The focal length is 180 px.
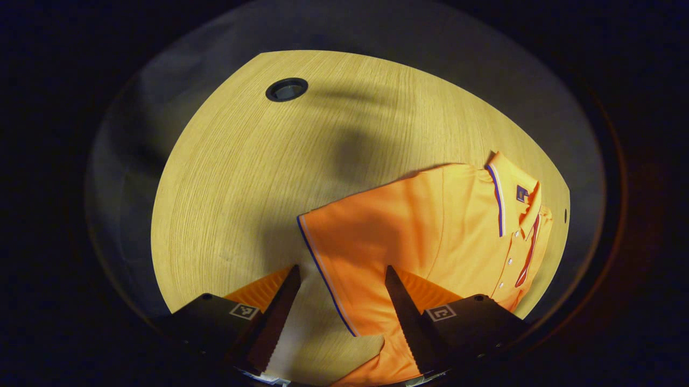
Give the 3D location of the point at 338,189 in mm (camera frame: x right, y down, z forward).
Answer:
(-5, -8, 155)

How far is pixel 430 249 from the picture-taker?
0.484 ft

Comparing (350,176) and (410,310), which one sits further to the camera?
(350,176)

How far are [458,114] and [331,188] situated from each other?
0.22 m

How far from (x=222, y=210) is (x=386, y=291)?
185 mm

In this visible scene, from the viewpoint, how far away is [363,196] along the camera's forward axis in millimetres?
153

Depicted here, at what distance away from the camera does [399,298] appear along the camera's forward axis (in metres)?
0.10

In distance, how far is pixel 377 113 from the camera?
173 millimetres

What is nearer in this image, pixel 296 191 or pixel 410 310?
pixel 410 310

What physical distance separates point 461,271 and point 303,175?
20.6 cm

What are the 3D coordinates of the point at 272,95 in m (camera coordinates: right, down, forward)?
(-0.094, -0.151, 0.172)

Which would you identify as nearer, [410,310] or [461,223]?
[410,310]

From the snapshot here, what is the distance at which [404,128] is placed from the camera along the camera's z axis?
173 mm

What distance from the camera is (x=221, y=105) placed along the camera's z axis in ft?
0.54

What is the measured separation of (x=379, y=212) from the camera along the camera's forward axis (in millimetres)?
152

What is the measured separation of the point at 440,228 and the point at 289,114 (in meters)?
0.21

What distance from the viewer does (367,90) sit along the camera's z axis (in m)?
0.18

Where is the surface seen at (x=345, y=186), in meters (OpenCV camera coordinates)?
(0.001, -0.011, 0.155)

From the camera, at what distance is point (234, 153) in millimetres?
154

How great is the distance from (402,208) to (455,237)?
0.07 meters

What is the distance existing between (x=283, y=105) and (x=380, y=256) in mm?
214
